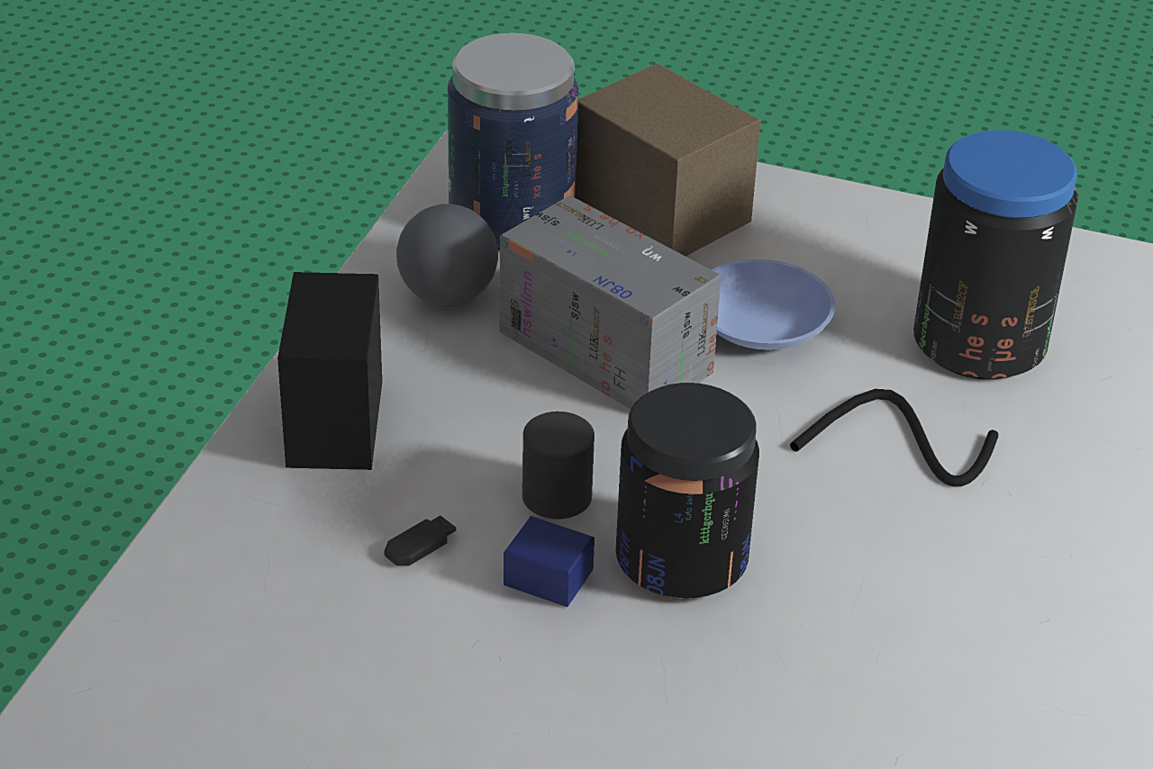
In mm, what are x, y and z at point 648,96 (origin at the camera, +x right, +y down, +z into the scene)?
(49, -197, 1489)

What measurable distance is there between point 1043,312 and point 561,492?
33.5cm

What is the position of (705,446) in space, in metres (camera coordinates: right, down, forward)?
(0.069, 0.033, 1.167)

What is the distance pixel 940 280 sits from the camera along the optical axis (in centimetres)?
135.7

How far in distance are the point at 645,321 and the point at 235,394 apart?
150.0cm

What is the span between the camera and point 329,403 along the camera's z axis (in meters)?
1.270

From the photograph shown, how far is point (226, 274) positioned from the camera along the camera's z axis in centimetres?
293.1

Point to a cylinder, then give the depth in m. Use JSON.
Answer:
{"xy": [558, 465], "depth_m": 1.245}

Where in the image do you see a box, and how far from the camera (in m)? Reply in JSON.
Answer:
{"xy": [331, 370], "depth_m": 1.255}

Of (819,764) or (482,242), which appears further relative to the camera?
(482,242)

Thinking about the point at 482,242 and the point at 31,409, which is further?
the point at 31,409

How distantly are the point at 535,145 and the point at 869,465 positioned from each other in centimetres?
31.1

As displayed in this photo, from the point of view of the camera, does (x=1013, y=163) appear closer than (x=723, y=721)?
No

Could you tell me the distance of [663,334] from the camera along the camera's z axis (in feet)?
4.319

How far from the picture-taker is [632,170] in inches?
57.76

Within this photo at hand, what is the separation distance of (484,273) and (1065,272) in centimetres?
40.1

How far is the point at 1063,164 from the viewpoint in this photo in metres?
1.331

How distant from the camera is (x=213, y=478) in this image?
4.241ft

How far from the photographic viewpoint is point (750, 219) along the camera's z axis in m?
1.519
